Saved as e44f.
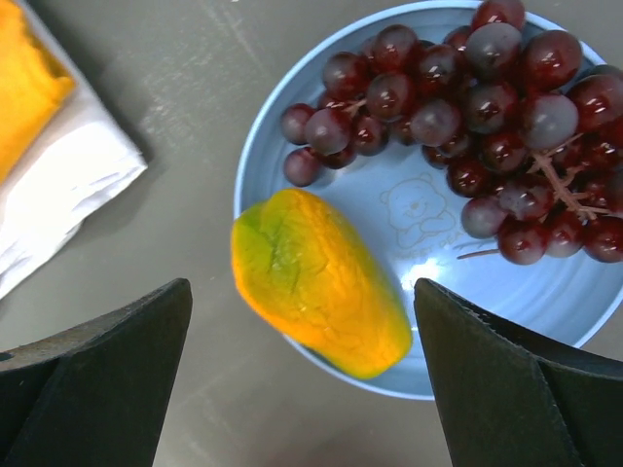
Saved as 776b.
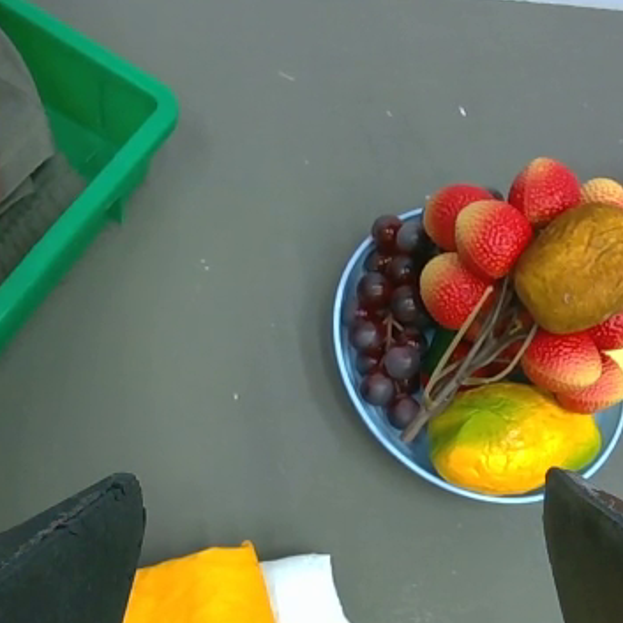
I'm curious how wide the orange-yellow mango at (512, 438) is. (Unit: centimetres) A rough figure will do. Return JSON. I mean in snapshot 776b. {"result_cm": 6}
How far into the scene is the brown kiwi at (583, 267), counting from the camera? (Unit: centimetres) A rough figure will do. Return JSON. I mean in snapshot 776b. {"result_cm": 31}
